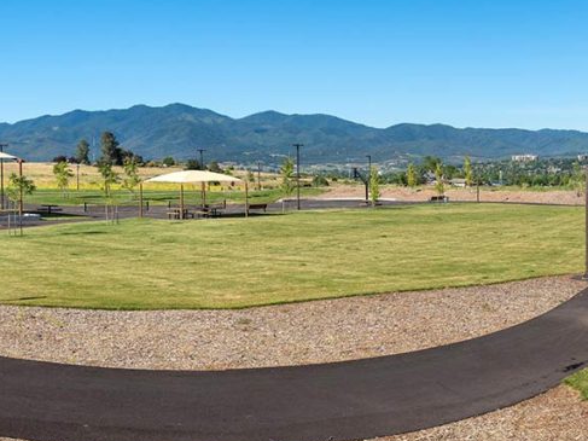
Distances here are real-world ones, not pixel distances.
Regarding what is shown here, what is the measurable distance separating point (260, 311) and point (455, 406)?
31.3 feet

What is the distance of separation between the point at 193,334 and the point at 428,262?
17595 millimetres

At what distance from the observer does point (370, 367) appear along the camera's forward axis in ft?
60.6

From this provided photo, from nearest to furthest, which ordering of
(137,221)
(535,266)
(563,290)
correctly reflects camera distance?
(563,290) < (535,266) < (137,221)

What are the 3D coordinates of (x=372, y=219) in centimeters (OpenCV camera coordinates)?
(608, -8, 6516)

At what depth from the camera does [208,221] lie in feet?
197

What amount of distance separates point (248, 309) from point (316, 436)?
10.7 meters

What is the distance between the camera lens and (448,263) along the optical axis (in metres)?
36.2

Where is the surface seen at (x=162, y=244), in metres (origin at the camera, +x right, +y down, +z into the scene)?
(-7.09, 1.30, 43.42)

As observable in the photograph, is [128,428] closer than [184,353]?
Yes

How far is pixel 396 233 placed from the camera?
171 ft

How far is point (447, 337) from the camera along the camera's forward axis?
21541 millimetres

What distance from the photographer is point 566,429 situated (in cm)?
1450

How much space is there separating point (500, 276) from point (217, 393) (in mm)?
18668

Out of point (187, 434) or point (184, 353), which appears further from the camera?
point (184, 353)

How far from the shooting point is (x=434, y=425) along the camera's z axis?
14799 mm

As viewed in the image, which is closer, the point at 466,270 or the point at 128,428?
the point at 128,428

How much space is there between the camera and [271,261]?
36.7m

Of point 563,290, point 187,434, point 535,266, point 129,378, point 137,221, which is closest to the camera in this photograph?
point 187,434

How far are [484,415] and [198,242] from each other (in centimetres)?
3098

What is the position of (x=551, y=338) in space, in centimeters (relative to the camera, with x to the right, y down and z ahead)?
(658, 306, 2175)

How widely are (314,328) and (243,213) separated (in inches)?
1942

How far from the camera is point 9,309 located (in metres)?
23.7
